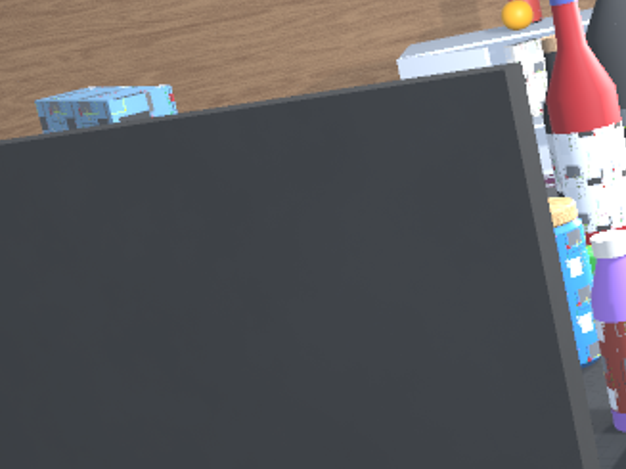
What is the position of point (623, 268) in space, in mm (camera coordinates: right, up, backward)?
(224, -25, -942)

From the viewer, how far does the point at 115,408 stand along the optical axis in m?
0.752

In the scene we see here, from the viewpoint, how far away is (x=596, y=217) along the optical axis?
4.575 feet

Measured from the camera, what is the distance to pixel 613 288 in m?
0.942

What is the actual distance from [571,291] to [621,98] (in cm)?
39.6

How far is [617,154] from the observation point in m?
1.384

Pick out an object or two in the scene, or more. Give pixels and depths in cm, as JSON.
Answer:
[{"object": "bottle", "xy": [588, 127], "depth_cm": 137.2}]

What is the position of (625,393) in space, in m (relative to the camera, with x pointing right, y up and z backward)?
(0.229, -0.118, -0.958)

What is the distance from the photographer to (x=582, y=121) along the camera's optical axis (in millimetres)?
1372

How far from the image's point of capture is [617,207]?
1.391 m

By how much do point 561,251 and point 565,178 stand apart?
12.94 inches

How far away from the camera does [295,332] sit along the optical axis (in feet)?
2.208

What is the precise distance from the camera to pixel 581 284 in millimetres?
1105
